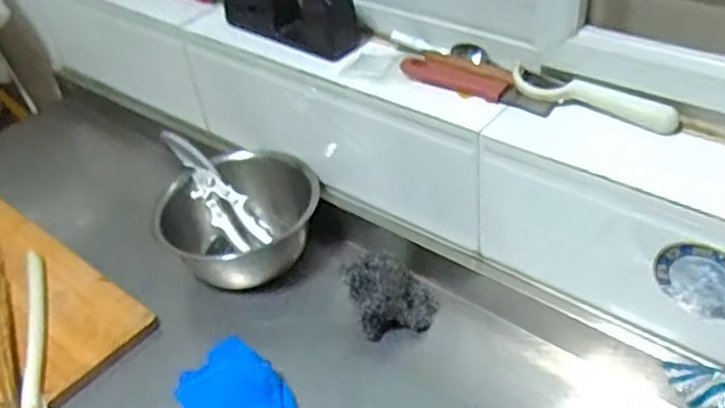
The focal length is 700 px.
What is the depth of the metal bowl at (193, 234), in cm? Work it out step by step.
Opposite edges: (154, 211), (315, 211)
Actual size ≈ 19.8 cm
Size in the image = 315 - 154 = 161 px
Depth = focal length · actual size / size in the image = 700 · 19.8 / 161 = 86.1 cm
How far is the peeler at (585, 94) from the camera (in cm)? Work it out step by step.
Opposite edges: (512, 76), (680, 123)
Actual size ≈ 16.0 cm
Size in the image = √((680 - 512)² + (123 - 76)²) = 174 px
Depth = focal length · actual size / size in the image = 700 · 16.0 / 174 = 64.4 cm
